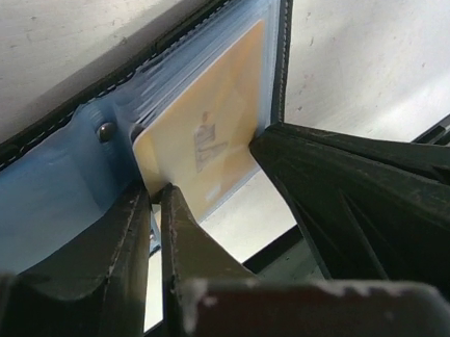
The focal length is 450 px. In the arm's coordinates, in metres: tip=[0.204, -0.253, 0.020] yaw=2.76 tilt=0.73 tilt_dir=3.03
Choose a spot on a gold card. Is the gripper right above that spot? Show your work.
Gold card: pixel (193, 156)
Spot straight below the gripper: (131, 170)
Error right in the picture ≈ 0.021 m
Error up in the picture ≈ 0.001 m
Picture right, in the arm's axes = (cos(yaw), sin(yaw)) = (cos(2.76), sin(2.76)) = (-0.928, 0.372)
Picture up, in the arm's axes = (-sin(yaw), cos(yaw)) = (-0.372, -0.928)
Move = error right × picture right + error up × picture up = 0.021 × (-0.928, 0.372) + 0.001 × (-0.372, -0.928) = (-0.020, 0.007) m
New position = tip + move = (0.204, -0.253) + (-0.020, 0.007) = (0.184, -0.246) m
Distance to move = √((-0.020)² + 0.007²) = 0.021 m
Lined up (within 0.02 m)? 0.021 ≥ 0.02, so no
